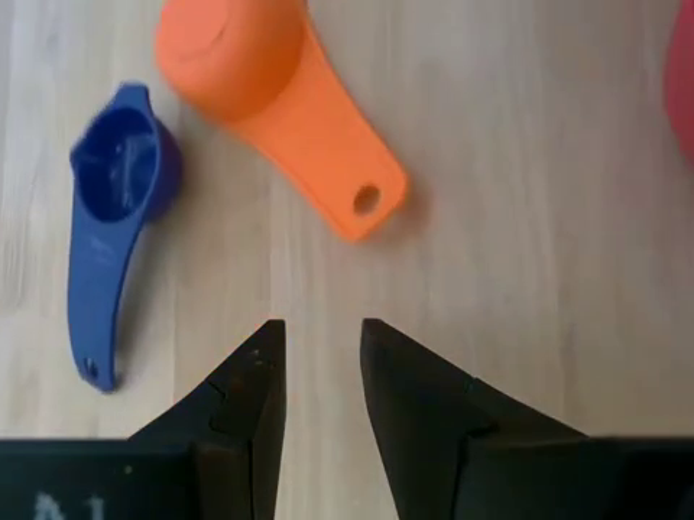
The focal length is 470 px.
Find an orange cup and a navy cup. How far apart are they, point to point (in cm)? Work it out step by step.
Orange cup: at (278, 100), depth ≈ 17.9 cm
Navy cup: at (112, 230), depth ≈ 19.3 cm
Difference across the image ≈ 8.4 cm
Depth difference = 19.3 − 17.9 = 1.4 cm
Straight-line distance = √(difference across the image² + depth difference²) = √(8.4² + 1.4²) = 8.5 cm
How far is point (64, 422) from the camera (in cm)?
23.1
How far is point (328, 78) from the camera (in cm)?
16.8
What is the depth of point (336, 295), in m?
0.16
